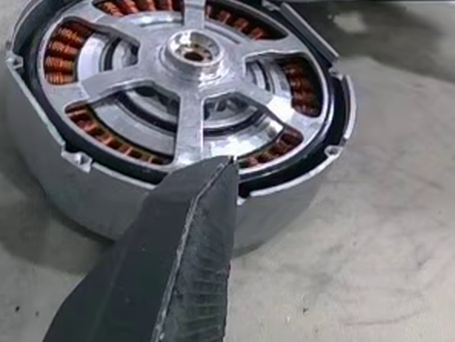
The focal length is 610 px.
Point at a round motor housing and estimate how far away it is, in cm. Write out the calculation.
Location: (148, 68)
Endpoints: (8, 88), (352, 118)
Span in the image = sqrt((352 - 8)**2 + (118 - 88)**2) = 345 px
Real span ~ 8.5 cm
Depth = focal length * real span / span in the image = 610 * 8.5 / 345 = 15.0 cm
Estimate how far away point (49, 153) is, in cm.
13.0
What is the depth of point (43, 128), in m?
0.128
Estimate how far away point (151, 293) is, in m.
0.066
